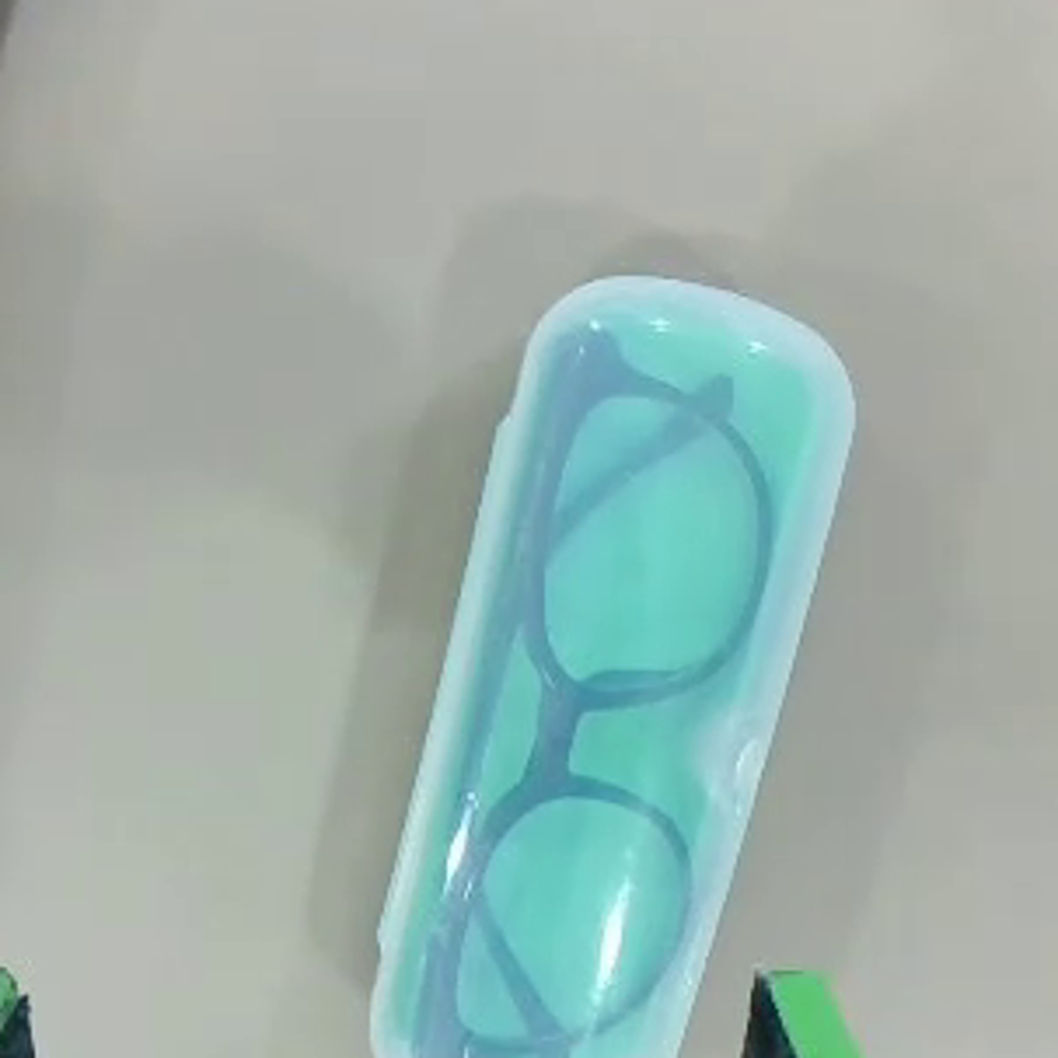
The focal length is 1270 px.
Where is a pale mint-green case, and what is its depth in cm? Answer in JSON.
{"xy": [679, 424], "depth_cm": 21.9}
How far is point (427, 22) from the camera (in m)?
0.22
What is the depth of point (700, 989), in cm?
25.7
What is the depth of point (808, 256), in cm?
23.1
